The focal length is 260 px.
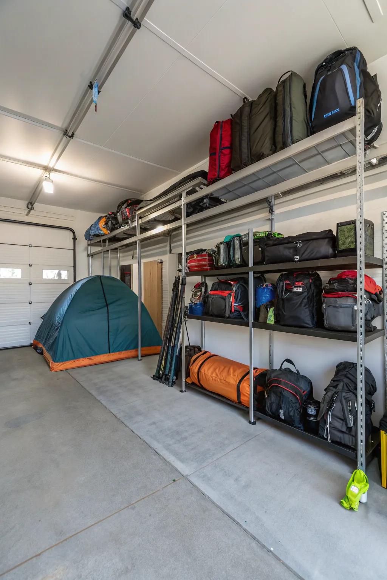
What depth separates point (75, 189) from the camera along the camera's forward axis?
4.86 metres

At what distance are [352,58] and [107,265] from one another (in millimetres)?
5902

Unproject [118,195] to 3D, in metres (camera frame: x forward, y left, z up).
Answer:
(5.24, 1.49, 1.89)

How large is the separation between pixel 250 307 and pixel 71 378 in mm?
2621

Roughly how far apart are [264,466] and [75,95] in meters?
3.54

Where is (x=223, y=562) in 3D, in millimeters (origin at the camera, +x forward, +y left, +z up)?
(1121, -130, -1166)

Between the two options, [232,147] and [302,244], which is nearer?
[302,244]

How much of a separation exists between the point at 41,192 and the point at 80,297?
231 cm

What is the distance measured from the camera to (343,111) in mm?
1727

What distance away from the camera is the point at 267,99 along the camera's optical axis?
83.1 inches

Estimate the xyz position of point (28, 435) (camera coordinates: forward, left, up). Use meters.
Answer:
(2.13, 1.34, -1.19)

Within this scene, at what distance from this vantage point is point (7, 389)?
3.19 m

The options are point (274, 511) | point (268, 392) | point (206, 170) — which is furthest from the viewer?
point (206, 170)

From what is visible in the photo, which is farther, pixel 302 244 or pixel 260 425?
pixel 260 425

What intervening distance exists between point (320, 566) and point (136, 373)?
284cm

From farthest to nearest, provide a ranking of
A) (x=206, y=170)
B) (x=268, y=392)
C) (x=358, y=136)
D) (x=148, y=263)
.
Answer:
1. (x=148, y=263)
2. (x=206, y=170)
3. (x=268, y=392)
4. (x=358, y=136)

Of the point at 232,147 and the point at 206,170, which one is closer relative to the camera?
the point at 232,147

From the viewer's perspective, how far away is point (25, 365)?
420 centimetres

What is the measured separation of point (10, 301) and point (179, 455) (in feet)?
17.1

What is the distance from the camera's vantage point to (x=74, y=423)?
2318 mm

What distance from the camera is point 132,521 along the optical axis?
4.34 feet

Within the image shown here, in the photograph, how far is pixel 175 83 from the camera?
2383 millimetres

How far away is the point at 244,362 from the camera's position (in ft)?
10.1
